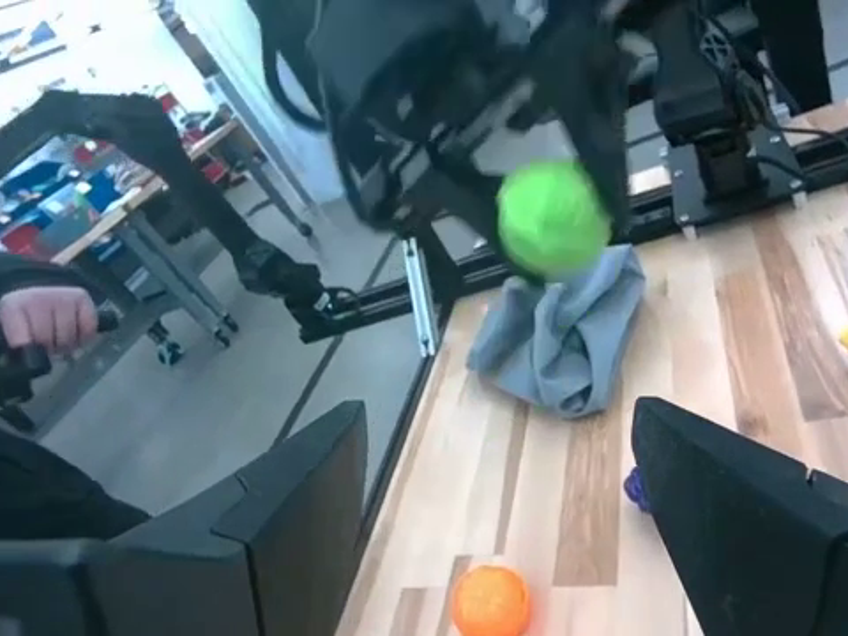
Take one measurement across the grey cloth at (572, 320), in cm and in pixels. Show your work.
True size ~ 13.0 cm
Edge pixels: (502, 290), (623, 343)
Apparent size = sqrt((623 - 502)**2 + (343 - 290)**2) = 132 px
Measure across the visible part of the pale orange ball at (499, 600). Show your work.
True size ~ 5.2 cm
Edge pixels: (453, 600), (529, 600)
Apparent size = 529 - 453 = 76 px
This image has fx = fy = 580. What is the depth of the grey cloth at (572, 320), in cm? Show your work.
Distance from the camera = focal length * true size / apparent size = 580 * 13.0 / 132 = 57.1 cm
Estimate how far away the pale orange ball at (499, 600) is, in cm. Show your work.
Distance from the camera = focal length * true size / apparent size = 580 * 5.2 / 76 = 39.7 cm
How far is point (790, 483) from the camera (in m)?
0.070
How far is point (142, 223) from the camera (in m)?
3.369
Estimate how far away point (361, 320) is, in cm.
87.5
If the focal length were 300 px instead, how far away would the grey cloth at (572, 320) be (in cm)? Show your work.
Distance from the camera = focal length * true size / apparent size = 300 * 13.0 / 132 = 29.5 cm
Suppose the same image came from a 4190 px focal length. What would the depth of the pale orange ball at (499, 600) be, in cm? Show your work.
Distance from the camera = focal length * true size / apparent size = 4190 * 5.2 / 76 = 286.7 cm
